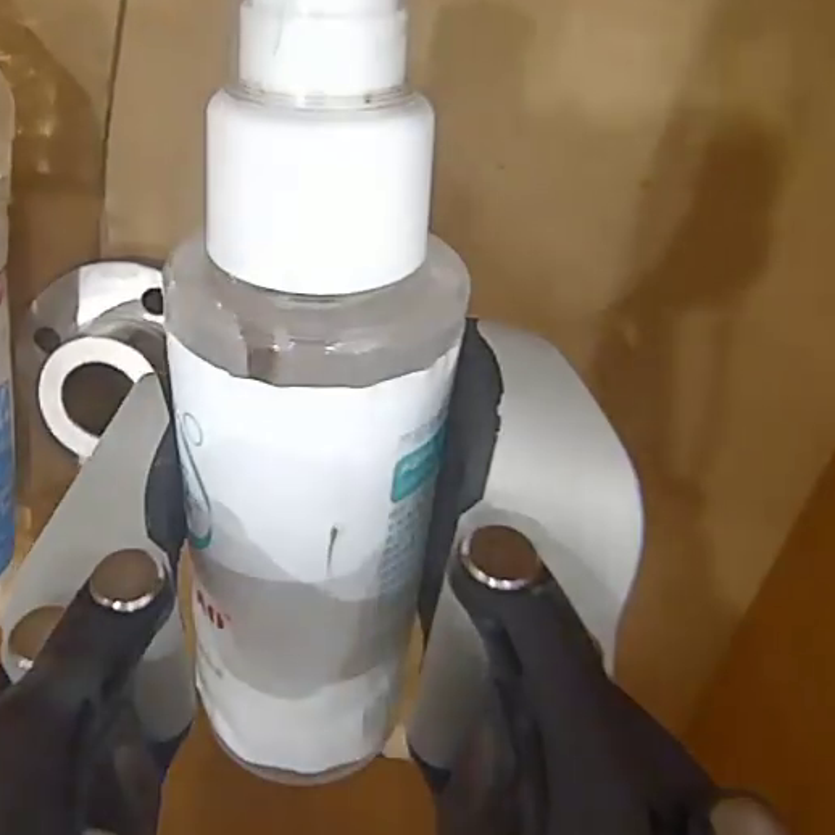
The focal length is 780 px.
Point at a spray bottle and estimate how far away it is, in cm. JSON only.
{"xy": [310, 307], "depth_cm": 9.0}
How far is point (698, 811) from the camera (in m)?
0.07
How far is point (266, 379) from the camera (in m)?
0.09
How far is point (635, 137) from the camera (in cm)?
14.7
